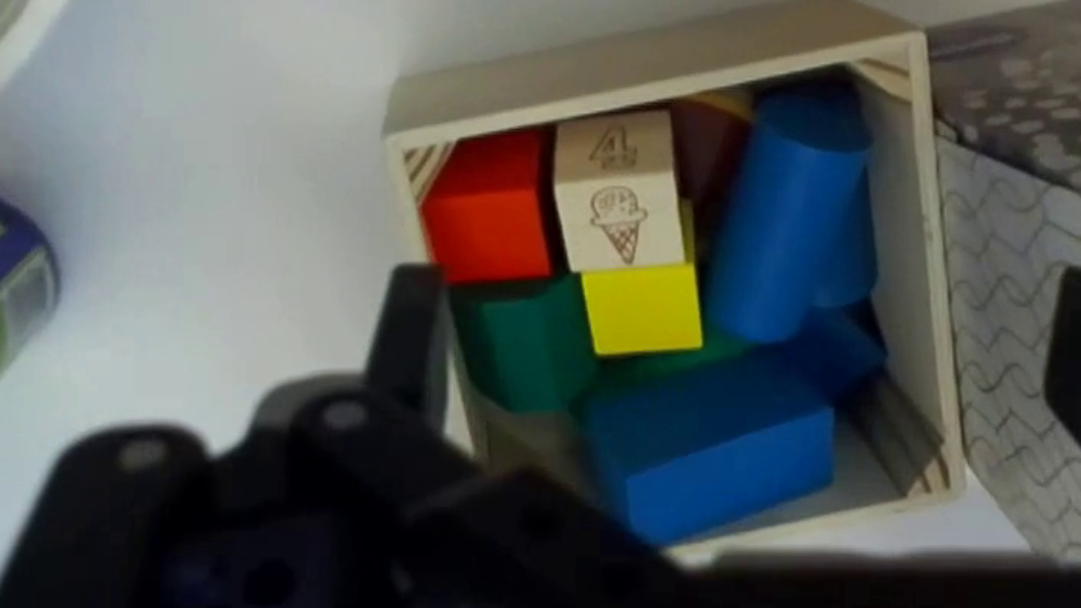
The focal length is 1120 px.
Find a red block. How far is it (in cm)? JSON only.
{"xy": [483, 209], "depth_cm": 28.1}
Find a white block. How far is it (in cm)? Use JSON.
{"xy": [611, 150], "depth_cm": 28.6}
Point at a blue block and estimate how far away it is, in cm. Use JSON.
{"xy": [706, 438], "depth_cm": 29.4}
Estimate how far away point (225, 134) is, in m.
0.323
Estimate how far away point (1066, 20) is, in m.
0.312
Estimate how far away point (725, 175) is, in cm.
30.7
